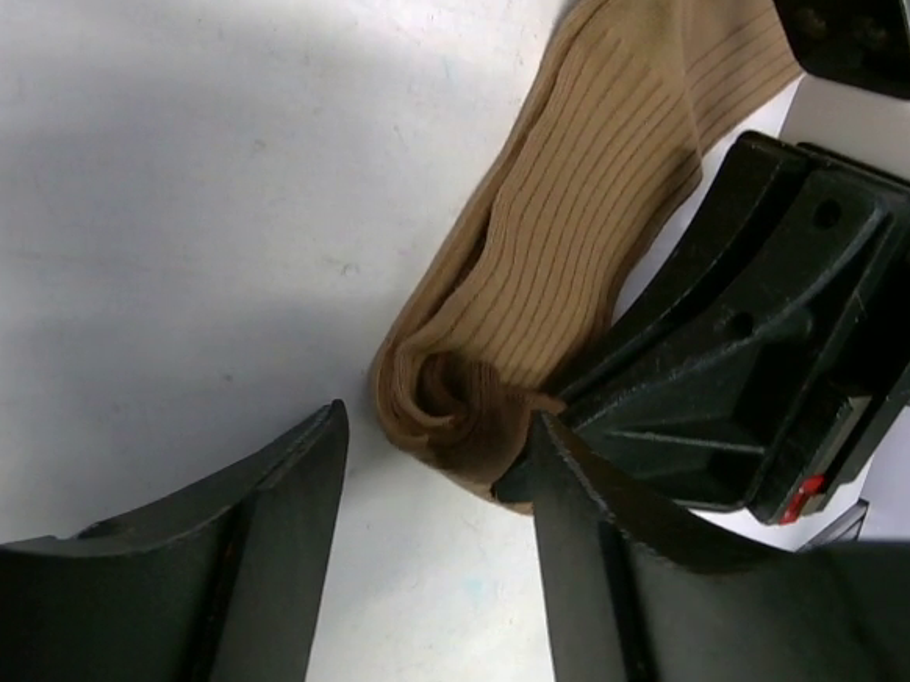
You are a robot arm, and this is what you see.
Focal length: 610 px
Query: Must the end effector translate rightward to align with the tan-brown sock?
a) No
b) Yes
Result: b
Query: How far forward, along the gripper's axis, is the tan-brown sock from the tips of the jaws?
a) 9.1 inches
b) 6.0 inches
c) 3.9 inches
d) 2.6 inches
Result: c
